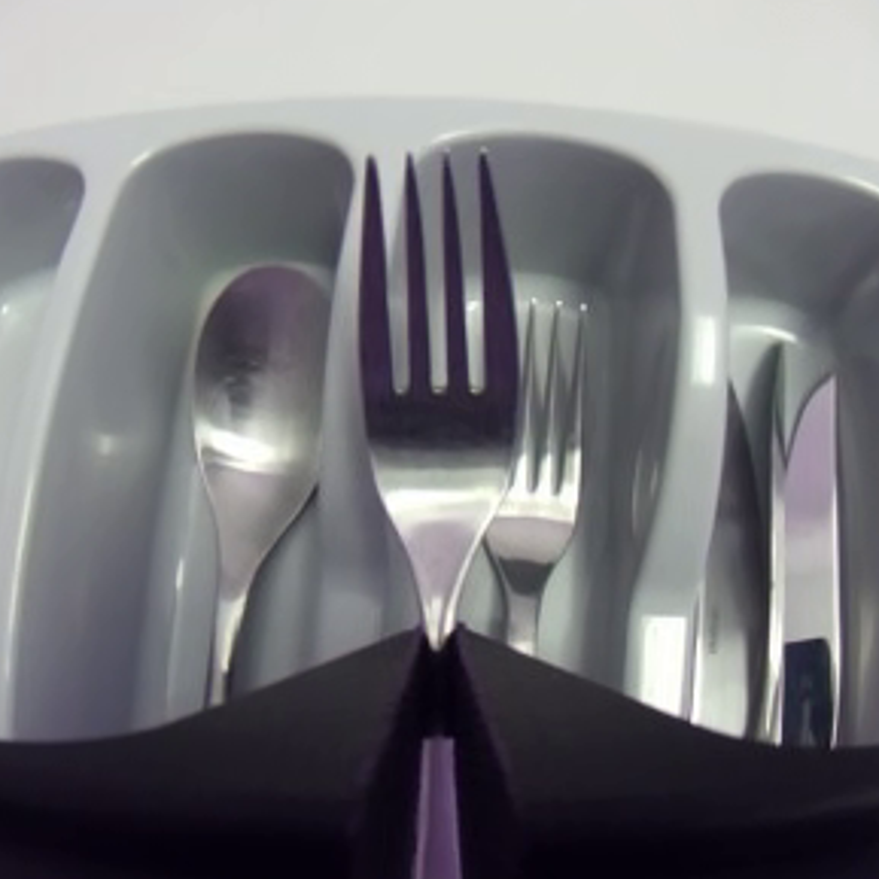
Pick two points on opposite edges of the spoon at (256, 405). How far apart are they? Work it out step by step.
Real size: about 9.0 cm
Edge pixels: (239, 629), (267, 262)
Apparent size = sqrt((267 - 239)^2 + (629 - 262)^2) = 368 px
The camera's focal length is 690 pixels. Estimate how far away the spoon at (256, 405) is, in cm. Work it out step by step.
Distance = focal length * real size / apparent size = 690 * 9.0 / 368 = 16.9 cm
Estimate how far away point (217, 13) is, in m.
0.23
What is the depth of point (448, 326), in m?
0.11
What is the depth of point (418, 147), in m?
0.13
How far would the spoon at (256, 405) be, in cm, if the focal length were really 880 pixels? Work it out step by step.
Distance = focal length * real size / apparent size = 880 * 9.0 / 368 = 21.5 cm
